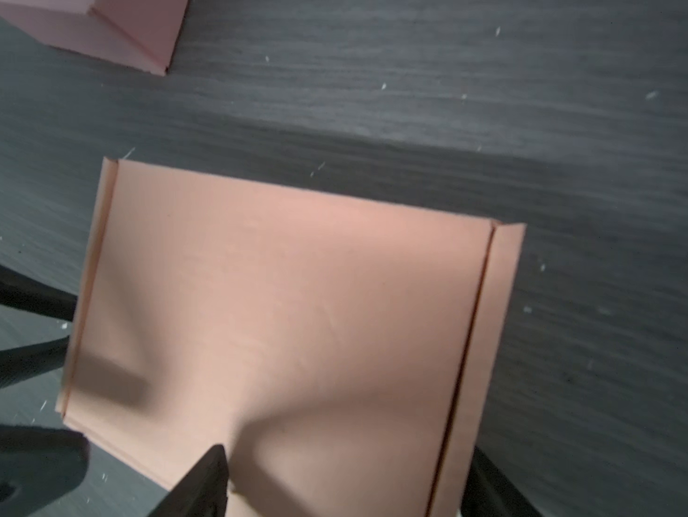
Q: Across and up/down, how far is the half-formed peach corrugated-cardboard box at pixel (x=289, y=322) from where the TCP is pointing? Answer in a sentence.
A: The gripper is lined up with the half-formed peach corrugated-cardboard box at pixel (x=289, y=322) once it moves 14 mm to the left and 35 mm up.
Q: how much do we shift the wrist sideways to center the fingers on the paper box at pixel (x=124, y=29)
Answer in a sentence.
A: I need to move sideways to line up with the paper box at pixel (x=124, y=29), and the move is 108 mm to the left.
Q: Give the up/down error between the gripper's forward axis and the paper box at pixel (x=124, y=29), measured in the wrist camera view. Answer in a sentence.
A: The vertical component of the paper box at pixel (x=124, y=29)'s offset from the gripper axis, in the wrist image, is 122 mm up.
